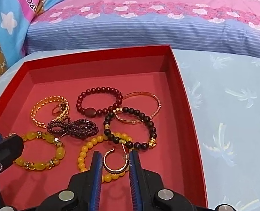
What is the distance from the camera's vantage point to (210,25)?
357 mm

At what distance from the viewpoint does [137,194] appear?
0.268 ft

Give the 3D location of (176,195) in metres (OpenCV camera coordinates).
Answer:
(0.020, 0.038, 0.076)

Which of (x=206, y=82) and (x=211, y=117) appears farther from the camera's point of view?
(x=206, y=82)

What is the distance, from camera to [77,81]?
31.0 cm

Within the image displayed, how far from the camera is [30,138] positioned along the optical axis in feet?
0.765

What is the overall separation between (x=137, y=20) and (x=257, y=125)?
30.7 centimetres

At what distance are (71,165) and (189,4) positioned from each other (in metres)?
0.476

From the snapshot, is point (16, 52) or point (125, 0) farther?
point (125, 0)

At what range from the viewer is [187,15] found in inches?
15.59

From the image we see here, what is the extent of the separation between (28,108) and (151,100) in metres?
0.187

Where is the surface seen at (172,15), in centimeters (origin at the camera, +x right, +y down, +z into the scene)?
(9.8, -20.3, 40.7)

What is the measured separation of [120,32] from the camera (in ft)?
1.329

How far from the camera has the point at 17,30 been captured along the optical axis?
16.49 inches

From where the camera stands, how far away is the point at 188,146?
0.182 meters

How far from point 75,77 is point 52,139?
0.124 m

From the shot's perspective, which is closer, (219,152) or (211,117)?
(219,152)
